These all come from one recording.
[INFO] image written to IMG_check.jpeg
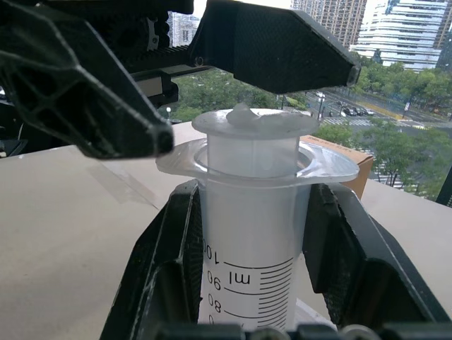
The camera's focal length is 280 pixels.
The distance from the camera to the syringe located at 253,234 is 3 inches.
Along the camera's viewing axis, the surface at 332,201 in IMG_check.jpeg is 3 inches out.
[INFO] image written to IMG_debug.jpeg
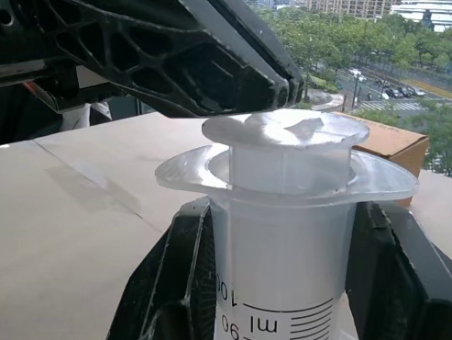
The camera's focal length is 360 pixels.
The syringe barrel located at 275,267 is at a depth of 3 inches.
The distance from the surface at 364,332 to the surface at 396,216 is 1 inch.
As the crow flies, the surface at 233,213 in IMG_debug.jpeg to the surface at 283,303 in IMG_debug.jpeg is 1 inch.
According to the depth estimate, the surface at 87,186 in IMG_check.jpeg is 17 inches from the camera.
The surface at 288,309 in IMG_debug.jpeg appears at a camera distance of 3 inches.
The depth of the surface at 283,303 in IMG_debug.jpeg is 3 inches.
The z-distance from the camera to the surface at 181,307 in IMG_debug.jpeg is 2 inches.
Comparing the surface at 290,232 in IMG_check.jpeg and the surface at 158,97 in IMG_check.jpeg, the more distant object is the surface at 158,97 in IMG_check.jpeg.
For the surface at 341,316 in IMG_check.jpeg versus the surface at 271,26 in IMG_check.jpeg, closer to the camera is the surface at 341,316 in IMG_check.jpeg.
